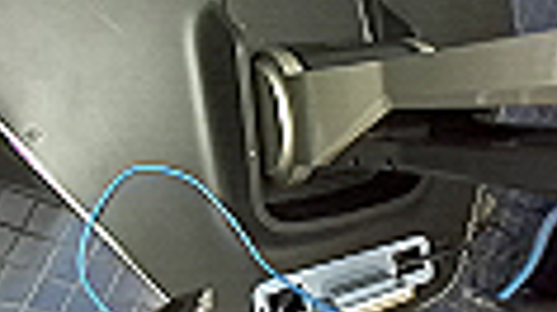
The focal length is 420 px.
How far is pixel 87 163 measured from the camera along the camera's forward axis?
355 mm

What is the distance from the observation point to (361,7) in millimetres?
527

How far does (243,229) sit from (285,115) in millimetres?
128

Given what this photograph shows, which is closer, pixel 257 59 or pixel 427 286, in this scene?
pixel 257 59

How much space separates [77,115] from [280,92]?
0.18 meters

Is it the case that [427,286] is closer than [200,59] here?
No

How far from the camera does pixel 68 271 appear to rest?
2.124 feet

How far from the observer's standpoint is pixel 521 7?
0.99 m

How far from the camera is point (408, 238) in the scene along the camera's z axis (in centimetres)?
49.2

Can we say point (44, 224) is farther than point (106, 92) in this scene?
Yes

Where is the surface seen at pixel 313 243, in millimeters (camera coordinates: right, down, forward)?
(36, 90, 441)

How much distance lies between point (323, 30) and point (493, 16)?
0.26m

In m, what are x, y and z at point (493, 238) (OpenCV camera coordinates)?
(0.531, 0.204, 1.066)

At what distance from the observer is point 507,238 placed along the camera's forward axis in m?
1.09

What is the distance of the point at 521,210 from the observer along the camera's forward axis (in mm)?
1109

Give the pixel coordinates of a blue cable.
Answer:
(92, 219)

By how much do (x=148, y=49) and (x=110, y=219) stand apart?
15.8cm

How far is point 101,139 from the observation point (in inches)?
14.27
